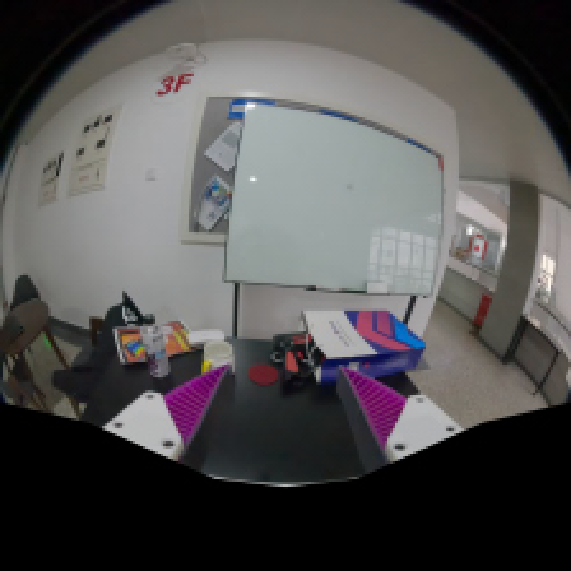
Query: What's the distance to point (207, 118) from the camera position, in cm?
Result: 105.1 cm
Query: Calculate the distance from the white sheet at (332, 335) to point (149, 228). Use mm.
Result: 1335 mm
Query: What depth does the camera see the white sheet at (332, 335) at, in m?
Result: 0.724 m
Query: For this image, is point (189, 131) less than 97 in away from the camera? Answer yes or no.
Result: yes
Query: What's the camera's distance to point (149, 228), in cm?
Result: 127.3 cm
